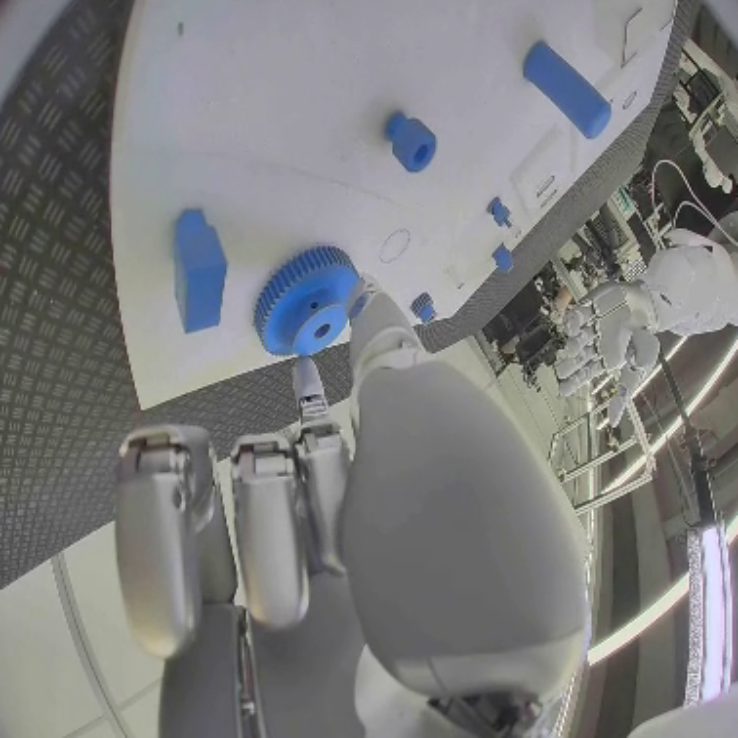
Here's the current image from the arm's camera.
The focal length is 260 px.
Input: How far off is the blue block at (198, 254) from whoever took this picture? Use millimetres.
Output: Depth: 55 mm.
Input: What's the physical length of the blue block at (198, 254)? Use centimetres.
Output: Around 2.9 cm, longest side.
